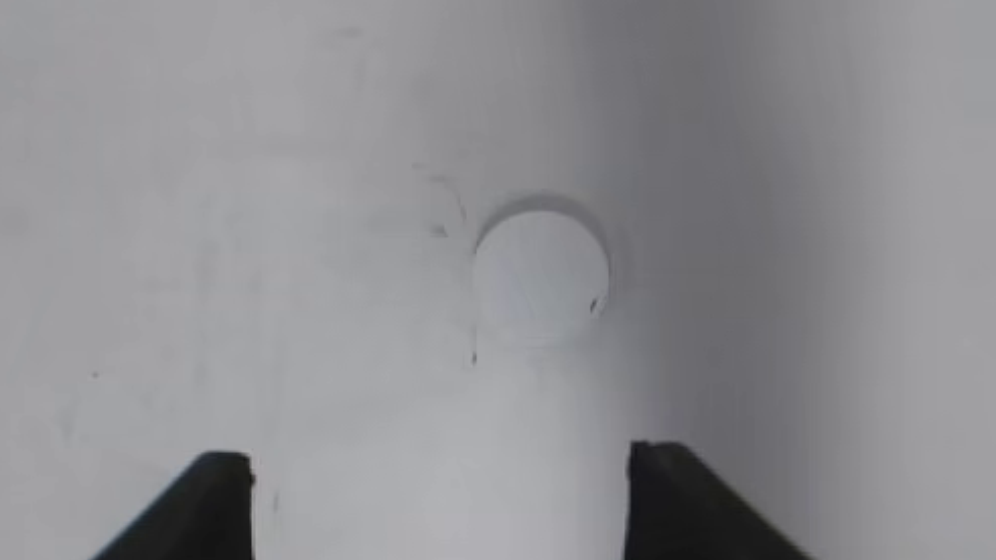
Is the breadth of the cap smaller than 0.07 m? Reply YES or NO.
YES
